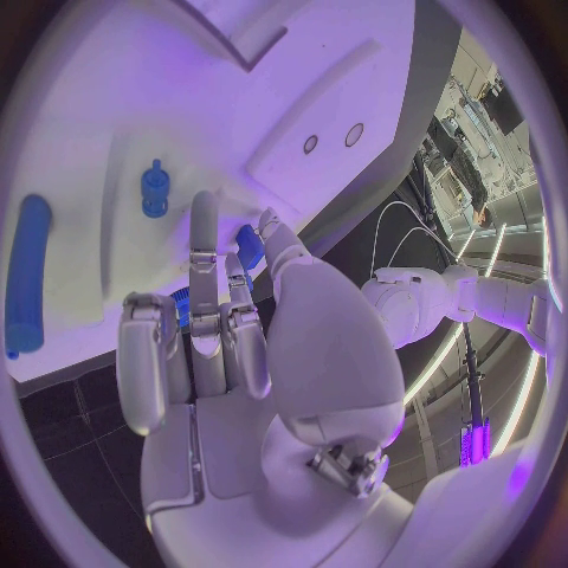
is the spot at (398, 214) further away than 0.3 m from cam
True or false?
True

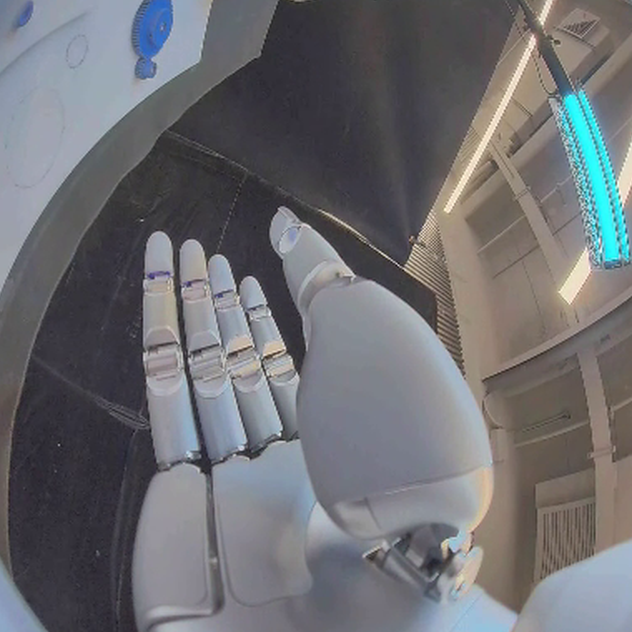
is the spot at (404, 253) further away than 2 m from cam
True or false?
False

